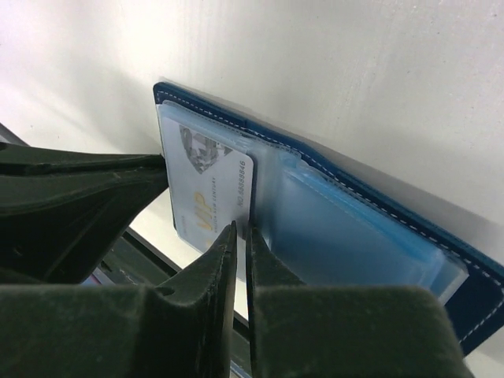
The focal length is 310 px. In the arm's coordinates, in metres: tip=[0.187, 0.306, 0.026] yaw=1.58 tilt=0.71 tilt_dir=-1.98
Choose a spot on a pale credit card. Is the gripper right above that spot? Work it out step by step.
Pale credit card: pixel (210, 173)
Going straight down, the gripper lands at: (255, 219)
Error right in the image ~ -0.016 m
Error up in the image ~ 0.027 m
Image right, in the arm's axes = (cos(yaw), sin(yaw)) = (cos(1.58), sin(1.58)) = (-0.009, 1.000)
Image up, in the arm's axes = (-sin(yaw), cos(yaw)) = (-1.000, -0.009)
Move = error right * image right + error up * image up = -0.016 * (-0.009, 1.000) + 0.027 * (-1.000, -0.009) = (-0.027, -0.016) m
New position = tip + move = (0.187, 0.306) + (-0.027, -0.016) = (0.160, 0.290) m
Distance to move = sqrt((-0.027)**2 + (-0.016)**2) = 0.031 m
Lined up (within 0.02 m)? 0.031 >= 0.02, so no
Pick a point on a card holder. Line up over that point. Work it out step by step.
Card holder: pixel (339, 232)
Going straight down, the gripper lands at: (255, 219)
Error right in the image ~ 0.047 m
Error up in the image ~ 0.028 m, ignoring height (the point only appears below the landing spot because of the viewpoint)
Image right, in the arm's axes = (cos(yaw), sin(yaw)) = (cos(1.58), sin(1.58)) = (-0.009, 1.000)
Image up, in the arm's axes = (-sin(yaw), cos(yaw)) = (-1.000, -0.009)
Move = error right * image right + error up * image up = 0.047 * (-0.009, 1.000) + 0.028 * (-1.000, -0.009) = (-0.028, 0.047) m
New position = tip + move = (0.187, 0.306) + (-0.028, 0.047) = (0.159, 0.353) m
Distance to move = sqrt((-0.028)**2 + 0.047**2) = 0.055 m
Lined up before the move (within 0.02 m)? 0.055 >= 0.02, so no
